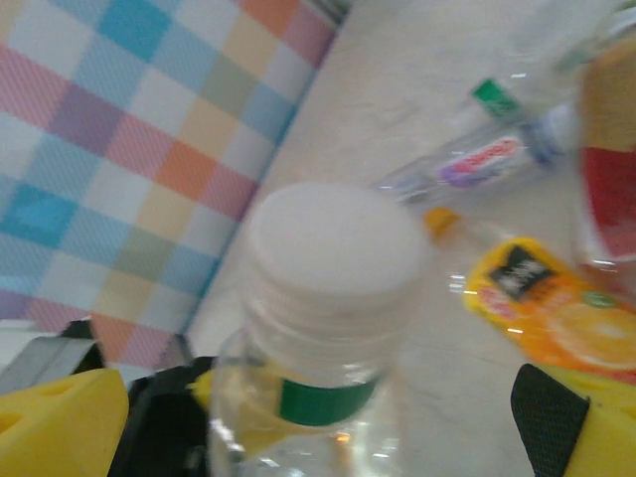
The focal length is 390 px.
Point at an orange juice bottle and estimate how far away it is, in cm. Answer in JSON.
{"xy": [568, 325], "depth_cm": 19.7}
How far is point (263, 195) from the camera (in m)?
0.701
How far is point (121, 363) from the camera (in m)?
0.747
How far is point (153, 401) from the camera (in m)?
0.189
